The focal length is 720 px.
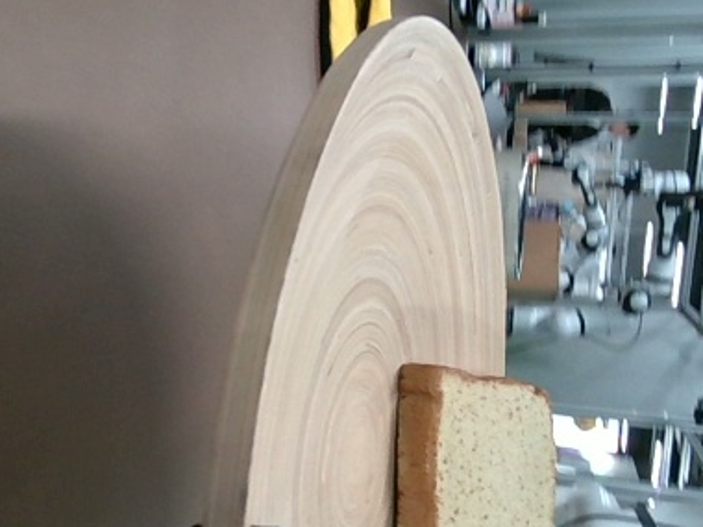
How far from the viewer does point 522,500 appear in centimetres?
34.6

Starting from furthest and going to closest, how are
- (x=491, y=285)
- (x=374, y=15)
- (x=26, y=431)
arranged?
(x=374, y=15), (x=491, y=285), (x=26, y=431)

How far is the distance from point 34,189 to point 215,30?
20.2 centimetres

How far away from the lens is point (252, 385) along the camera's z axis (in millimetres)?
128

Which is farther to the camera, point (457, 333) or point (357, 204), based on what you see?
point (457, 333)

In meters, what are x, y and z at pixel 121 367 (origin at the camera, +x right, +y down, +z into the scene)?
(-0.117, 0.053, 0.353)

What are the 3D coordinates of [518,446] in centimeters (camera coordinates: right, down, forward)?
(7.9, 8.7, 34.6)

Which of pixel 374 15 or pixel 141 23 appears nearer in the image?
pixel 141 23

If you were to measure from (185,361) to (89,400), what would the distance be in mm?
102

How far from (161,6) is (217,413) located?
25.9 cm

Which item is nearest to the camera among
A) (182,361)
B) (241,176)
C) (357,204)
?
(357,204)

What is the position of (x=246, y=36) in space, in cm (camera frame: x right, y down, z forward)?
(-7.2, -15.5, 49.2)

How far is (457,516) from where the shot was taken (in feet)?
0.972

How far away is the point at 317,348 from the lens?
0.696ft

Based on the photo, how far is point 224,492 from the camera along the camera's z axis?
12.4cm

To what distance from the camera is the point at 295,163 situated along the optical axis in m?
0.154

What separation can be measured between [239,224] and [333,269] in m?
0.293

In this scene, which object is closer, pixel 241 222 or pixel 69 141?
pixel 69 141

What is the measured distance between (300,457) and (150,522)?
0.751ft

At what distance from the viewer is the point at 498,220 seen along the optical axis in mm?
350

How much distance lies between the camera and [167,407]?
0.404m

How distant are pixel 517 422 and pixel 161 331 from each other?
0.638 feet

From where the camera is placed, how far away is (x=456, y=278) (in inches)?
12.82
